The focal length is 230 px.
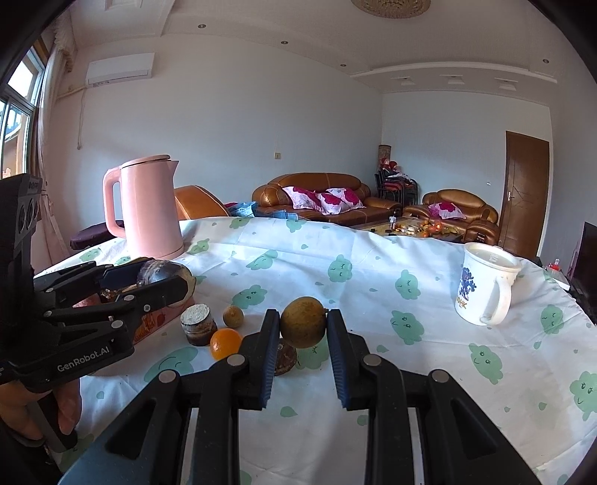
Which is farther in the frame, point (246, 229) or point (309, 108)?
point (309, 108)

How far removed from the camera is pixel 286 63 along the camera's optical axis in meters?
2.449

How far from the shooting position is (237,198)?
107.30 inches

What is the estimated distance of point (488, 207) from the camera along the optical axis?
2616mm

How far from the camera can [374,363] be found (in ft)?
0.245

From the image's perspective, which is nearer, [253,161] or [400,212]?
[253,161]

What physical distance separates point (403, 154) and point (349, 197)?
78.27 inches

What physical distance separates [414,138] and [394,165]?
0.721 meters

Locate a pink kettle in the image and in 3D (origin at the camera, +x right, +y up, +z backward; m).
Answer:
(149, 209), at (-0.314, 0.098, -0.392)

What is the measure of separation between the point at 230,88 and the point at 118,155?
155.2 cm

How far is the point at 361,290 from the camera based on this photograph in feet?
1.138

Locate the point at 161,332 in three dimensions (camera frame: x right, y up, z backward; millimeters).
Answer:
(-174, -94, -235)

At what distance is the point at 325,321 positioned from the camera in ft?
0.387

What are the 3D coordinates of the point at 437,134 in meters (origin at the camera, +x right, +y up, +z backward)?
(2.504, 2.246, -3.212)

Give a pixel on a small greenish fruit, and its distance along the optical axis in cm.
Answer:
(233, 316), 25.3 cm

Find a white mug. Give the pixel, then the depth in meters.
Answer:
(481, 287), 0.229 meters

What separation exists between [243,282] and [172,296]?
228 millimetres

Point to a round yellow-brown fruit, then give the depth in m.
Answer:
(303,327), 0.113 m

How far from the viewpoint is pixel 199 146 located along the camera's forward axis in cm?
222.7

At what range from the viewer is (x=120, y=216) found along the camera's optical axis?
1852 millimetres
